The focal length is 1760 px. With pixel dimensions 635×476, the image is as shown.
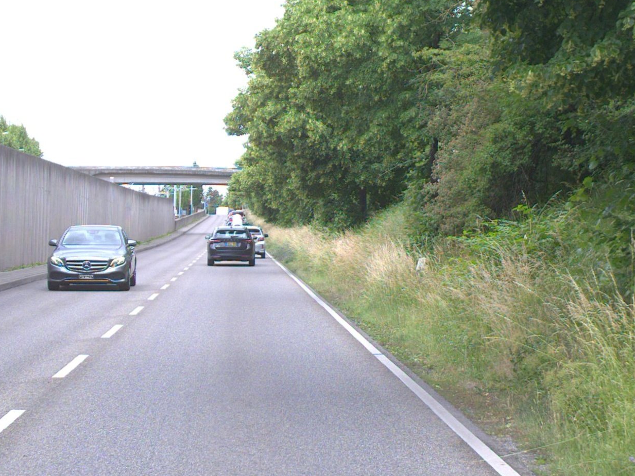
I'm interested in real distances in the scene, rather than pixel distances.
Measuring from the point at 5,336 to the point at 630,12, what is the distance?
11.6 metres

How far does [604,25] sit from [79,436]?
17.4 feet

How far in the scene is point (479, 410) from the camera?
1473cm

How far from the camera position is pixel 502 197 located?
93.1 ft

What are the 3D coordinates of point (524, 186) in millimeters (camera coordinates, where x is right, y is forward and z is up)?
(3537, 30358, 879)

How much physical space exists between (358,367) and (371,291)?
1658 cm

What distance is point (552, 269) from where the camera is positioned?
2164cm

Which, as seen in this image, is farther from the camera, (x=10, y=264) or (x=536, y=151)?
(x=10, y=264)

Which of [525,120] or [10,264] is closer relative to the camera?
[525,120]

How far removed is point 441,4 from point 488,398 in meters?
19.0

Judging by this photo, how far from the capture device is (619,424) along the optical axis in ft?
37.2

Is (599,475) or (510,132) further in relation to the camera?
(510,132)

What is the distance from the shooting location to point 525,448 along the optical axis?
40.4 feet

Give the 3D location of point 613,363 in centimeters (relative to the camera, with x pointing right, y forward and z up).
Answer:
(212, 1269, -89)

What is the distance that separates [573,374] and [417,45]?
21357 mm

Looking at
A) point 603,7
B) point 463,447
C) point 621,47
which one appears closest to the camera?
point 463,447

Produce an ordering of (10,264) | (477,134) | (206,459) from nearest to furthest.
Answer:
(206,459) → (477,134) → (10,264)

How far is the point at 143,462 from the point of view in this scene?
11304mm

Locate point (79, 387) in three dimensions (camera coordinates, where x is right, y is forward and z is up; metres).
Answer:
(-2.20, 16.18, -1.36)

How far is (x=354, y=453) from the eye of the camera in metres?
11.8

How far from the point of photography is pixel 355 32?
34.0 metres

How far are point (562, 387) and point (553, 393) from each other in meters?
1.49

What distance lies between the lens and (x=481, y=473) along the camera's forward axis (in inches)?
436
